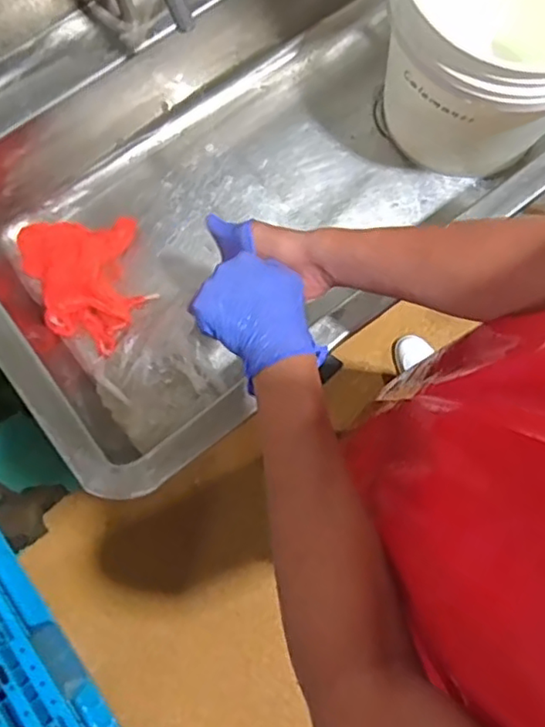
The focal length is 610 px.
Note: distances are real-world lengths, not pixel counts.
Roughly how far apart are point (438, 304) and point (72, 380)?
570 mm

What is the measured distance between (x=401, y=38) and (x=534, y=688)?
2.230 feet

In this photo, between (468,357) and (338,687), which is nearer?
(338,687)

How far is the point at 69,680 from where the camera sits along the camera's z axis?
1.502m

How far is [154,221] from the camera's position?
93.3cm

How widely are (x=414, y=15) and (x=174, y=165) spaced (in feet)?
1.464

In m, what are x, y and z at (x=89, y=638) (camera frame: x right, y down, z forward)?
(-0.422, 0.642, 1.552)

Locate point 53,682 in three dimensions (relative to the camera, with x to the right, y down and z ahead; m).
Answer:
(-0.450, 0.663, 1.394)

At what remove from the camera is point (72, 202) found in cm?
95.4

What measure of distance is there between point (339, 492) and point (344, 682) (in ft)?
0.394

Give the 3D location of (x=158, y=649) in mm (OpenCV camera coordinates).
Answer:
(-258, 667, 1538)

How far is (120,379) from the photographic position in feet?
2.861

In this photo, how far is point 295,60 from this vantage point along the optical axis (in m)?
1.000

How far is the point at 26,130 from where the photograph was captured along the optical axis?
0.811 metres

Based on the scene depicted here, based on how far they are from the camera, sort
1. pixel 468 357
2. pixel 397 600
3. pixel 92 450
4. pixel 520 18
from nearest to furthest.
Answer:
pixel 397 600, pixel 468 357, pixel 92 450, pixel 520 18

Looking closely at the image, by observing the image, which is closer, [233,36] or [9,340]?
[9,340]

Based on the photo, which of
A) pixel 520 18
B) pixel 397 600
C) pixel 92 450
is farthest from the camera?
pixel 520 18

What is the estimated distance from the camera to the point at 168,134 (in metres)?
0.996

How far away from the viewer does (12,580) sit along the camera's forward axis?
4.992 feet

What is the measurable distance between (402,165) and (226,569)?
104.3cm

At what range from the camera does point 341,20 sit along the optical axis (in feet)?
3.221

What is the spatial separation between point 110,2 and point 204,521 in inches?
44.93

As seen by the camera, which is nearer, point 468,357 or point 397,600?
point 397,600
